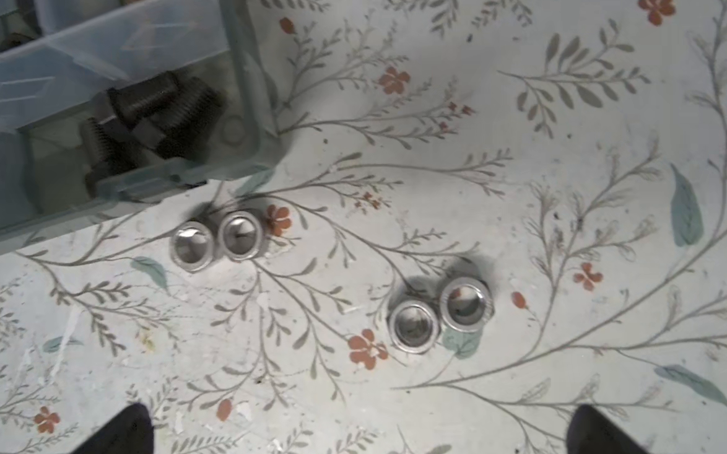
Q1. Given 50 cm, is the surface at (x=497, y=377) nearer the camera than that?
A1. yes

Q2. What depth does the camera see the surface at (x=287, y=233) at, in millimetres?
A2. ~216 mm

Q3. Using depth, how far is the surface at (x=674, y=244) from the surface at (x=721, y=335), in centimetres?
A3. ~4.2 cm

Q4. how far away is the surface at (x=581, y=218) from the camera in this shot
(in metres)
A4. ~0.198 m

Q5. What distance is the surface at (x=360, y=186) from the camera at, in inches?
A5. ~8.3 in

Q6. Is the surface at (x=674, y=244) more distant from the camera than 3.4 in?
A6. yes

